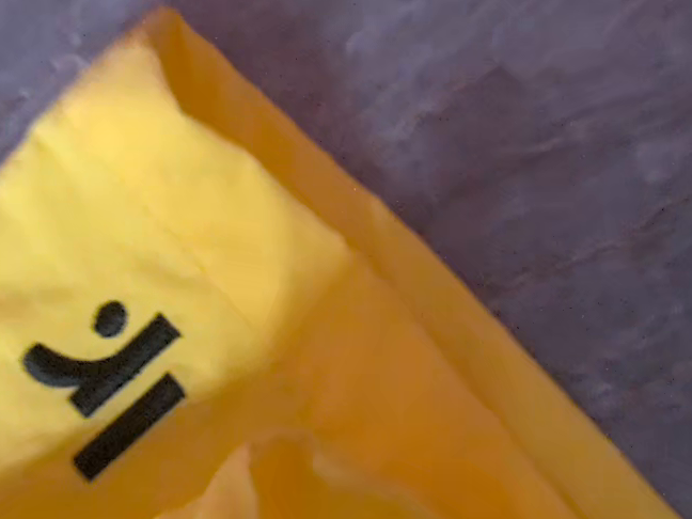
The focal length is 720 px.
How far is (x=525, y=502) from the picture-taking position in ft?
0.395

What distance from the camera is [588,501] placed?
122 mm

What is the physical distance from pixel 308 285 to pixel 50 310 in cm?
5.2

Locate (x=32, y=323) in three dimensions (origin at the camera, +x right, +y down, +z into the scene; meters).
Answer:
(-0.063, 0.012, 0.134)

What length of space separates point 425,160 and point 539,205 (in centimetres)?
2.1

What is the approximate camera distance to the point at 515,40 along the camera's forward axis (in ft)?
0.452

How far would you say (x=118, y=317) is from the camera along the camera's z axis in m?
0.134

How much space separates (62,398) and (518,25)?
0.106 meters

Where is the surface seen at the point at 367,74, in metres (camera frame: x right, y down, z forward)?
(0.003, -0.032, 0.142)

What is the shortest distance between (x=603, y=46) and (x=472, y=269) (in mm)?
41

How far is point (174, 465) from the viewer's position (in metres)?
0.131

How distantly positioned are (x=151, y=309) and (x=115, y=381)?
0.050ft

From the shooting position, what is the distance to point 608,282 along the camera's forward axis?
0.428 ft

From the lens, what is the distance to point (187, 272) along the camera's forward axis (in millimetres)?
133

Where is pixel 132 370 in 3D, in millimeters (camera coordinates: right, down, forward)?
(-42, 20, 133)

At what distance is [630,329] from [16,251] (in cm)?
11.3

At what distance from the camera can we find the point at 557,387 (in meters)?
0.129

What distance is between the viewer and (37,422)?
13.3cm
